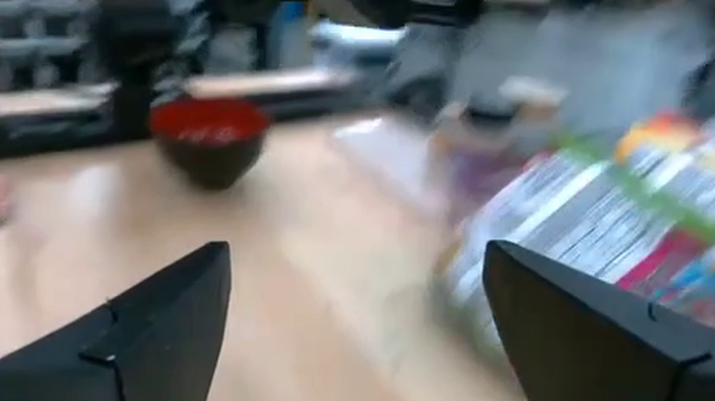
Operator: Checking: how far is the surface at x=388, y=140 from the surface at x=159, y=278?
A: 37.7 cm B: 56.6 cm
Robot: B: 56.6 cm
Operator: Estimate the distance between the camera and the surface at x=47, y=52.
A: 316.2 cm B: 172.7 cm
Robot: B: 172.7 cm
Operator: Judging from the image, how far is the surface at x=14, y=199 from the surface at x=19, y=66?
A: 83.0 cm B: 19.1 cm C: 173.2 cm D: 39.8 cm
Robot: C: 173.2 cm
